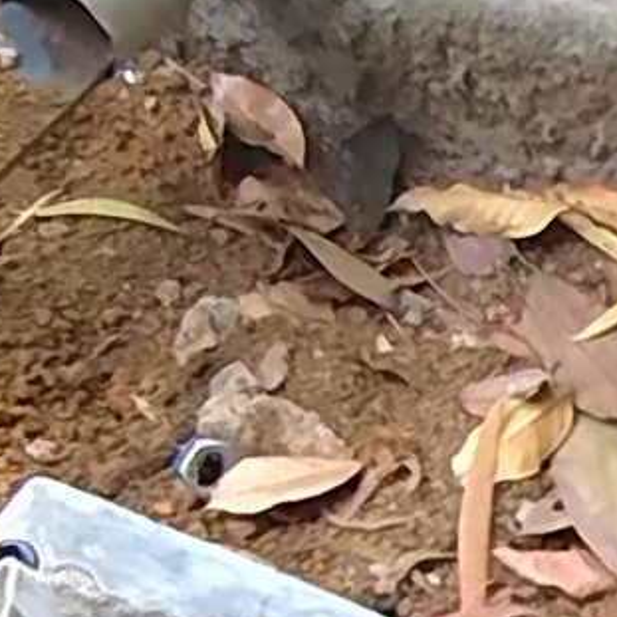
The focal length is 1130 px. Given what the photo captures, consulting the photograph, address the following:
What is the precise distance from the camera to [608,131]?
1.799 feet

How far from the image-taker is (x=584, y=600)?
1.456ft

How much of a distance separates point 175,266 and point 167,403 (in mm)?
77

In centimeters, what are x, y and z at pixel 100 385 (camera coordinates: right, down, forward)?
(-9.5, 3.4, 53.7)

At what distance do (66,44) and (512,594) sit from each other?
274mm

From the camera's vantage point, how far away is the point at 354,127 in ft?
2.016

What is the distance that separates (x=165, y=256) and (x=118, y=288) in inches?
1.13

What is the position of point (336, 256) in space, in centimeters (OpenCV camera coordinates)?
(1.4, -2.6, 56.6)

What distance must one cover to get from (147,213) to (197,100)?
9.0 cm

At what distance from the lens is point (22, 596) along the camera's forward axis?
8.12 inches

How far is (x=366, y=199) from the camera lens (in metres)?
0.589

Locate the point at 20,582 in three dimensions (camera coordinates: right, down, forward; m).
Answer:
(-0.049, 0.046, 0.207)

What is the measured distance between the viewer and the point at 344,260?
0.566 metres

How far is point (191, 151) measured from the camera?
607mm

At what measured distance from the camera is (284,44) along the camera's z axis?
0.598m

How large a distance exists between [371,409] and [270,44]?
0.695 feet

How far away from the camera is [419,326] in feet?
1.799

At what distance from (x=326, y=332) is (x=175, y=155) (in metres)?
0.134
